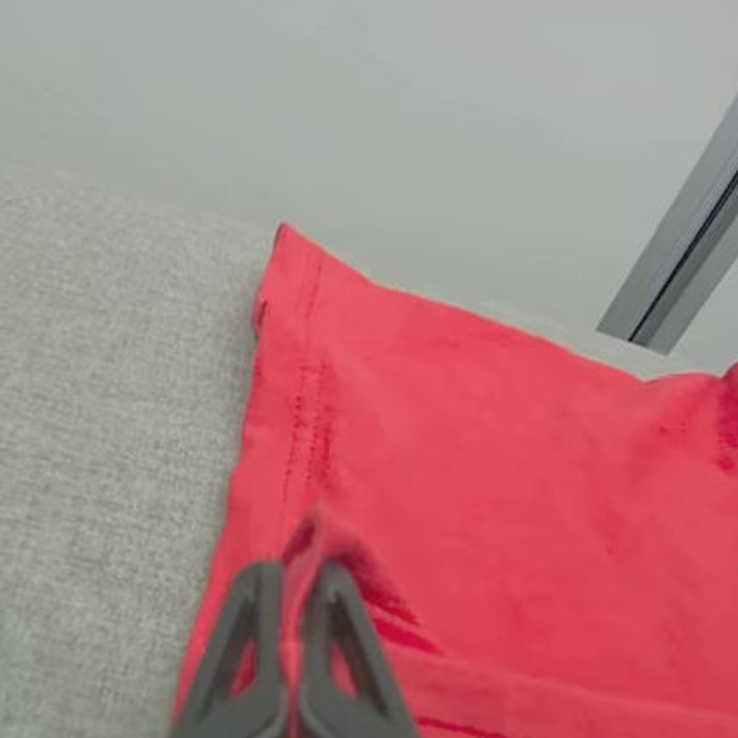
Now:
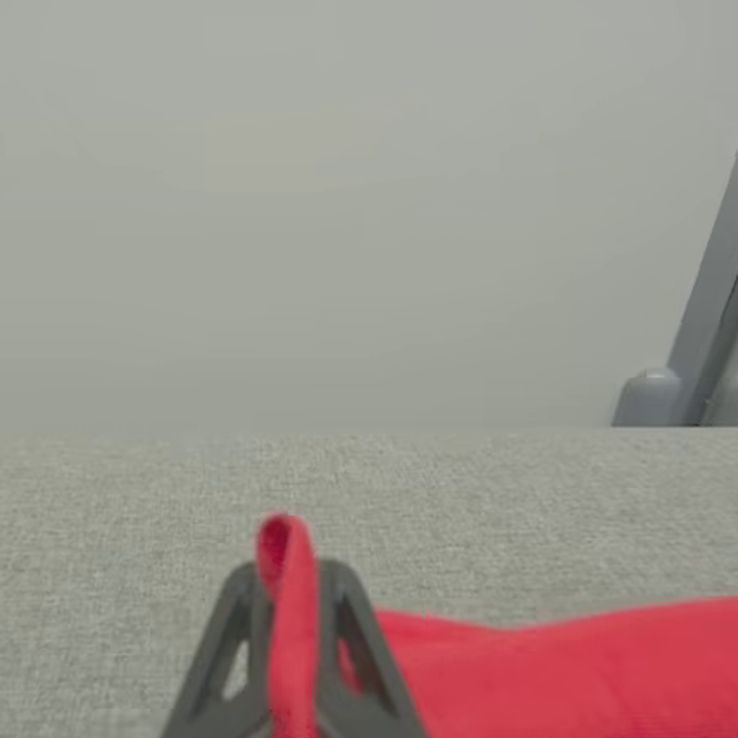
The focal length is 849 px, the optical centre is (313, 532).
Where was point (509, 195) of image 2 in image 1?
[500, 129]
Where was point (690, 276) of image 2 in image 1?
[634, 253]
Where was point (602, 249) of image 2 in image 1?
[566, 204]
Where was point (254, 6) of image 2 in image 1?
out of view
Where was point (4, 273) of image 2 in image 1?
[39, 60]
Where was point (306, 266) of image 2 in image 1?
[309, 138]
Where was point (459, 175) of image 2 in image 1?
[463, 96]
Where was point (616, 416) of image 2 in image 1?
hidden
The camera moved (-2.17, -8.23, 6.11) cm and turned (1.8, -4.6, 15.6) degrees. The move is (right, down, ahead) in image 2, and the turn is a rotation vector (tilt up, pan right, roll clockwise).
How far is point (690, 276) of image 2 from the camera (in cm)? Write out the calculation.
Match in image 1: (634, 253)
Lens distortion: small
With the camera's turn undone = (634, 253) rotated by (-1.8, 4.6, -15.6) degrees = (623, 188)
Shift in y = 188 − 276 = -88 px
Pixels from centre = 188 − 532 = -344 px
Depth = (focal length × move down − pixels from centre × move ahead) ÷ shift = (849 × (-8.23) − (-344) × 6.11) ÷ (-88) = (-6987.27 − (-2101.84)) ÷ (-88) = -4885.43 ÷ (-88) = 55.5 cm
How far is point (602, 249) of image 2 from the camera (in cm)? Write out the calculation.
Match in image 1: (566, 204)
Lens distortion: small
With the camera's turn undone = (566, 204) rotated by (-1.8, 4.6, -15.6) degrees = (541, 161)
Shift in y = 161 − 249 = -88 px
Pixels from centre = 161 − 532 = -371 px
Depth = (focal length × move down − pixels from centre × move ahead) ÷ shift = (849 × (-8.23) − (-371) × 6.11) ÷ (-88) = (-6987.27 − (-2266.81)) ÷ (-88) = -4720.46 ÷ (-88) = 53.6 cm
